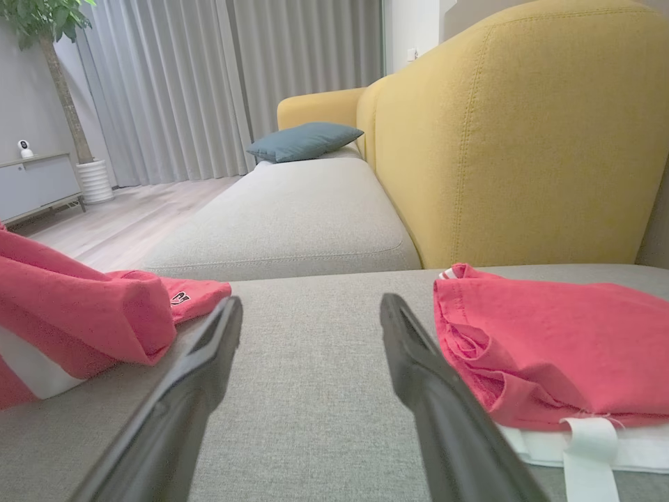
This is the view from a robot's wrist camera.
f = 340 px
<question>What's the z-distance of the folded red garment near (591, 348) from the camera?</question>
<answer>About 23 centimetres.</answer>
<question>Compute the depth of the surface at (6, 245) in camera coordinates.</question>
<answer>Roughly 20 centimetres.</answer>
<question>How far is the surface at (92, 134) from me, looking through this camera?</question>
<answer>The surface at (92, 134) sits about 336 centimetres away.</answer>
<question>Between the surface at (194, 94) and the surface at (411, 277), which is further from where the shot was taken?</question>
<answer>Looks like the surface at (194, 94).</answer>
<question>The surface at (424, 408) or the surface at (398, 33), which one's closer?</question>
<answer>Pretty sure it's the surface at (424, 408).</answer>
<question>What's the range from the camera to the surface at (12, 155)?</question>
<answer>Estimated at 244 centimetres.</answer>
